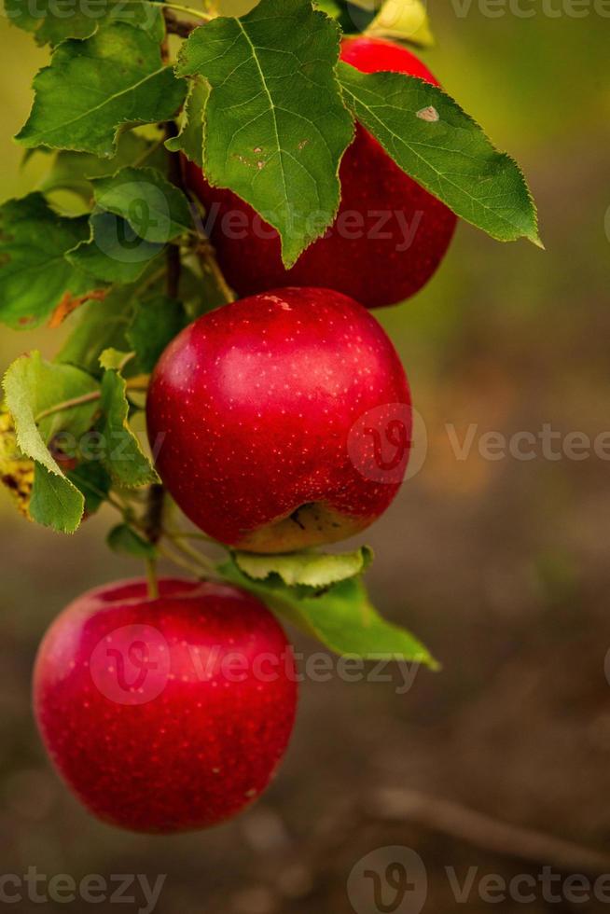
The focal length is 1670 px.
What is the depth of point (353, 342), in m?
0.418
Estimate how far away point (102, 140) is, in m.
0.393
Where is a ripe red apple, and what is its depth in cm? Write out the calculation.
Pixel: (363, 226)
Opposite edges: (234, 287), (437, 84)
Apparent span = √((437 − 234)² + (287 − 84)²) = 287 px
Actual span ≈ 7.5 cm
Depth = focal length × actual span / apparent span = 1670 × 7.5 / 287 = 43.6 cm
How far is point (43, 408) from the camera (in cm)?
42.2
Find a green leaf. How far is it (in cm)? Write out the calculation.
Pixel: (339, 619)
Opposite edges: (219, 569), (437, 664)
Apparent span = √((437 − 219)² + (664 − 569)²) = 238 px
Actual span ≈ 7.1 cm
Depth = focal length × actual span / apparent span = 1670 × 7.1 / 238 = 49.8 cm
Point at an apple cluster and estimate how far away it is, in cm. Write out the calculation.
Pixel: (247, 485)
Opposite edges: (118, 821), (415, 60)
Apparent span = √((415 − 118)² + (821 − 60)²) = 817 px
Actual span ≈ 21.4 cm
Depth = focal length × actual span / apparent span = 1670 × 21.4 / 817 = 43.7 cm
